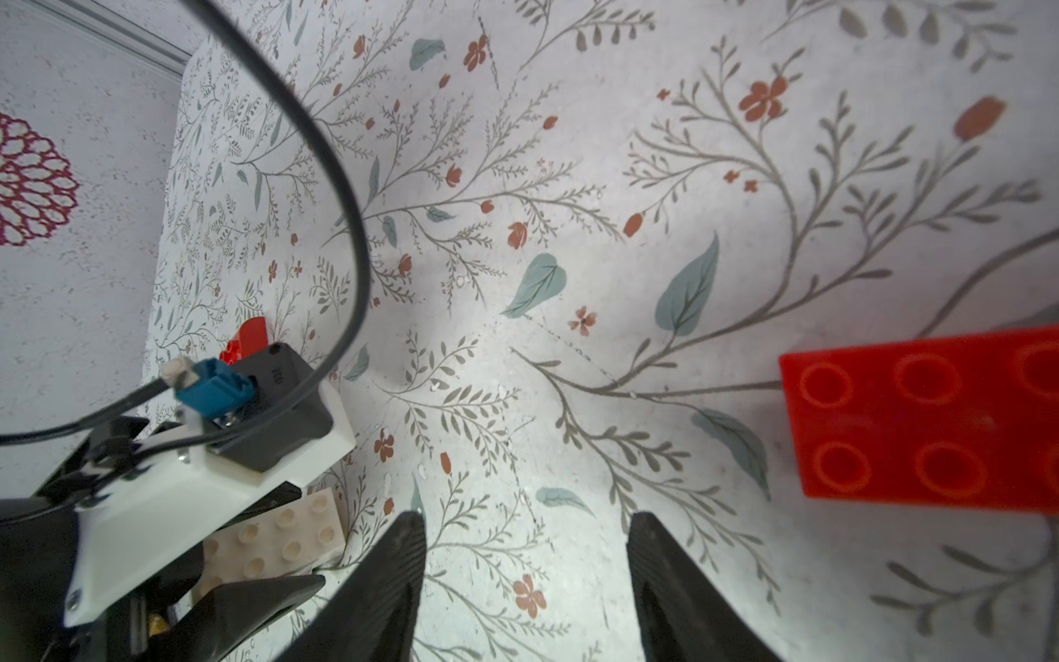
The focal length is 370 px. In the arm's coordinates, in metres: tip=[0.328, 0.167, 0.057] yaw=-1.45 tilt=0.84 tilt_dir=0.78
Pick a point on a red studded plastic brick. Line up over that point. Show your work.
Red studded plastic brick: pixel (924, 421)
Spot straight below the gripper: (601, 494)
Offset right in the image ≈ 0.080 m
Offset up in the image ≈ 0.030 m
Image right, in the arm's axes = (cos(yaw), sin(yaw)) = (cos(-1.45), sin(-1.45)) = (0.121, -0.993)
Image up, in the arm's axes = (-sin(yaw), cos(yaw)) = (0.993, 0.121)
Move = offset right · image right + offset up · image up = 0.080 · (0.121, -0.993) + 0.030 · (0.993, 0.121) = (0.039, -0.076) m
Target = tip + move = (0.328, 0.167) + (0.039, -0.076) = (0.367, 0.091) m
Distance to move = √(0.039² + (-0.076)²) = 0.085 m
Lined up before the move (within 0.02 m)? 0.085 ≥ 0.02, so no
